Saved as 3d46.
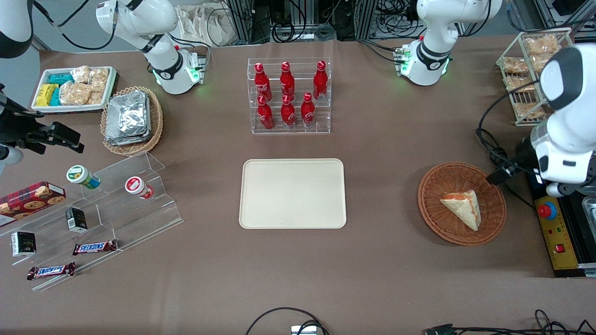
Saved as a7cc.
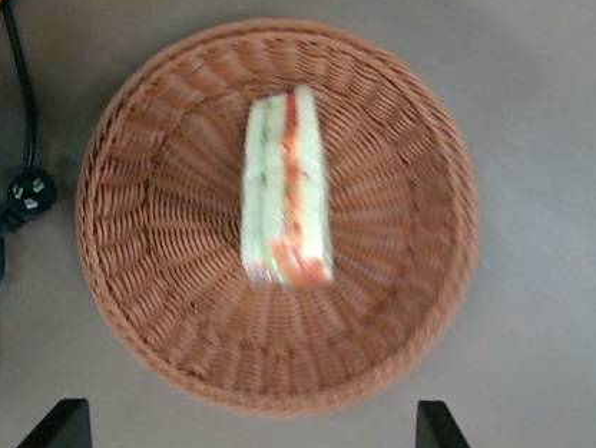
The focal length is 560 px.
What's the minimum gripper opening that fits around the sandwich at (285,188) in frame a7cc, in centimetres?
5.6 centimetres

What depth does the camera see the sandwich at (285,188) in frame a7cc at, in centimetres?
35.1 centimetres

